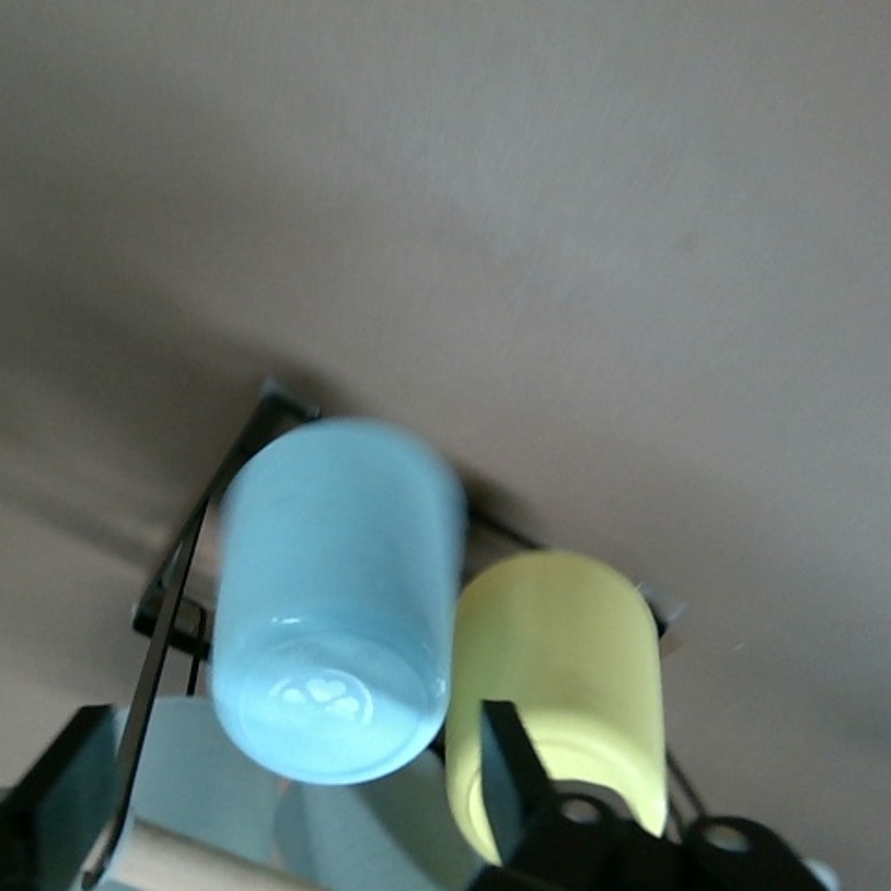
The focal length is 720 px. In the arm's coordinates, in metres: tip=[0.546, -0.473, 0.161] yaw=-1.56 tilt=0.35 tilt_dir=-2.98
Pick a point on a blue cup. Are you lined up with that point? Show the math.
Blue cup: pixel (331, 594)
Spot straight below the gripper: (300, 684)
Offset right in the image ≈ 0.008 m
Offset up in the image ≈ 0.019 m
Image right, in the arm's axes = (cos(yaw), sin(yaw)) = (cos(-1.56), sin(-1.56)) = (0.011, -1.000)
Image up, in the arm's axes = (-sin(yaw), cos(yaw)) = (1.000, 0.011)
Move = offset right × image right + offset up × image up = 0.008 × (0.011, -1.000) + 0.019 × (1.000, 0.011) = (0.019, -0.008) m
Target = tip + move = (0.546, -0.473) + (0.019, -0.008) = (0.565, -0.481) m
Distance to move = √(0.019² + (-0.008)²) = 0.021 m
Lined up (within 0.02 m)? 0.021 ≥ 0.02, so no
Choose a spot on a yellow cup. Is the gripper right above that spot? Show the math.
Yellow cup: pixel (563, 687)
Spot straight below the gripper: (300, 684)
Offset right in the image ≈ 0.079 m
Offset up in the image ≈ -0.033 m
Image right, in the arm's axes = (cos(yaw), sin(yaw)) = (cos(-1.56), sin(-1.56)) = (0.011, -1.000)
Image up, in the arm's axes = (-sin(yaw), cos(yaw)) = (1.000, 0.011)
Move = offset right × image right + offset up × image up = 0.079 × (0.011, -1.000) + (-0.033) × (1.000, 0.011) = (-0.032, -0.079) m
Target = tip + move = (0.546, -0.473) + (-0.032, -0.079) = (0.514, -0.552) m
Distance to move = √((-0.032)² + (-0.079)²) = 0.085 m
Lined up (within 0.02 m)? 0.085 ≥ 0.02, so no
